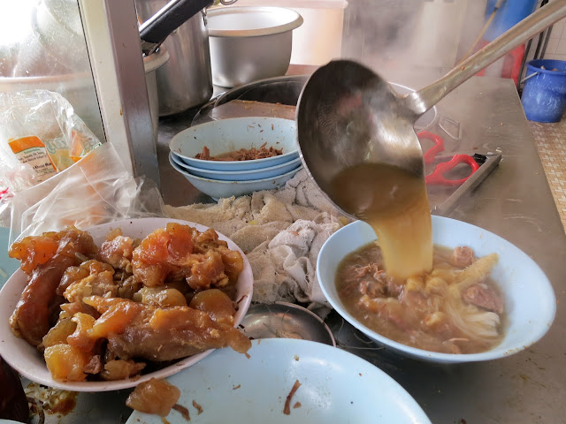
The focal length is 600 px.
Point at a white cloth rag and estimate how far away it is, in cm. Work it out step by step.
Location: (275, 236)
Edges: (165, 206), (328, 303)
Size in pixels = sqrt((328 - 165)^2 + (303 - 206)^2) = 190 px
Actual size ≈ 20.8 cm
Depth = focal length * actual size / size in pixels = 600 * 20.8 / 190 = 65.7 cm
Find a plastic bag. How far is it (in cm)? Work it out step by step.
Location: (84, 198)
Edges: (11, 214), (153, 182)
Size in pixels = sqrt((153 - 11)^2 + (214 - 182)^2) = 146 px
Actual size ≈ 15.4 cm
Depth = focal length * actual size / size in pixels = 600 * 15.4 / 146 = 63.3 cm
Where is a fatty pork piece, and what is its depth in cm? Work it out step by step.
Location: (161, 329)
Edges: (94, 322), (249, 342)
Size in pixels = sqrt((249 - 94)^2 + (342 - 322)^2) = 156 px
Actual size ≈ 12.5 cm
Depth = focal length * actual size / size in pixels = 600 * 12.5 / 156 = 48.1 cm
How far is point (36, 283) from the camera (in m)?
0.513
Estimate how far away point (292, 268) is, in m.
0.594
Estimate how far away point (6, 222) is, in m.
0.608
